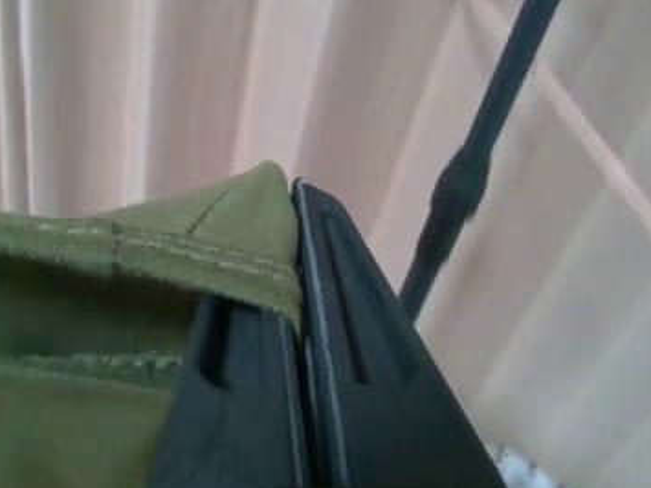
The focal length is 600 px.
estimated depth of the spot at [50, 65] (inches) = 25
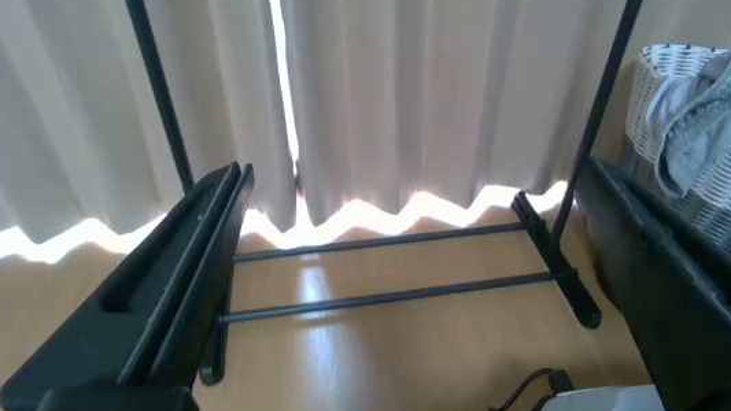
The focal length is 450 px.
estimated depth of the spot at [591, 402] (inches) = 22
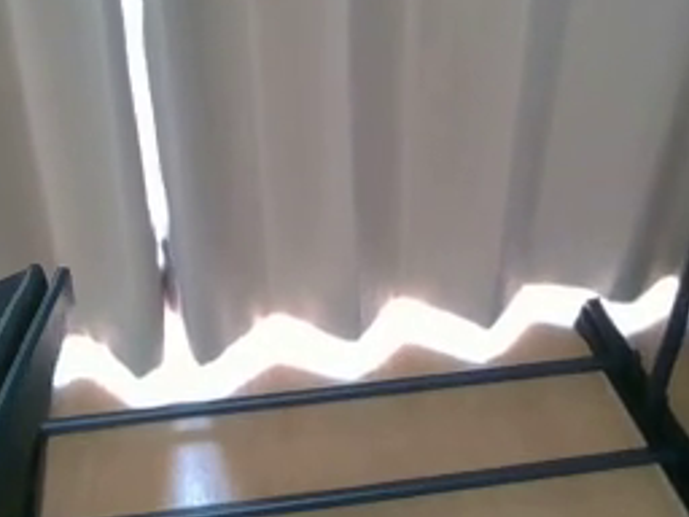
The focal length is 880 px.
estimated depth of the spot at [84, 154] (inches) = 37
